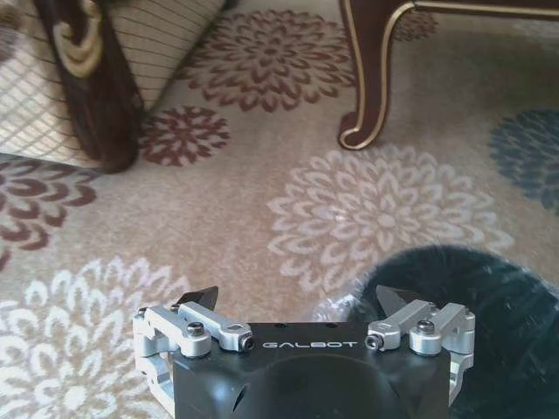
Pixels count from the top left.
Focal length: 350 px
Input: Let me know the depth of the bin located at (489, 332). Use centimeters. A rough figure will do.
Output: It's 33cm away.
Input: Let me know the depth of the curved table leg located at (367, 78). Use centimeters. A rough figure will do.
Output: It's 64cm away.
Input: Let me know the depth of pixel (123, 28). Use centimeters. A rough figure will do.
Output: It's 66cm away.
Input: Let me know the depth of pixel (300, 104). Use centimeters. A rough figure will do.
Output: It's 89cm away.
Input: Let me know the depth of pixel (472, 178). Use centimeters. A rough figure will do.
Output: It's 73cm away.
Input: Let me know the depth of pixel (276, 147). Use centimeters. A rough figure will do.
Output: It's 79cm away.
